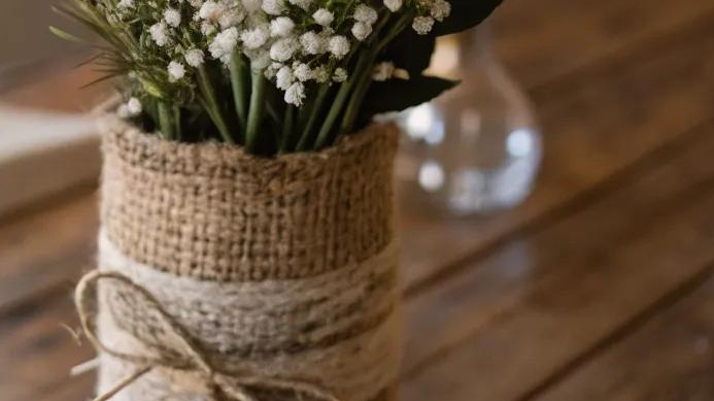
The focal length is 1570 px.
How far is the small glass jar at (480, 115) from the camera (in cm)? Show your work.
Endpoints: (484, 25), (482, 216)
Actual span ≈ 16.3 cm
Span in the image = √((484 − 482)² + (216 − 25)²) = 191 px
Depth = focal length × actual span / span in the image = 1570 × 16.3 / 191 = 134.0 cm
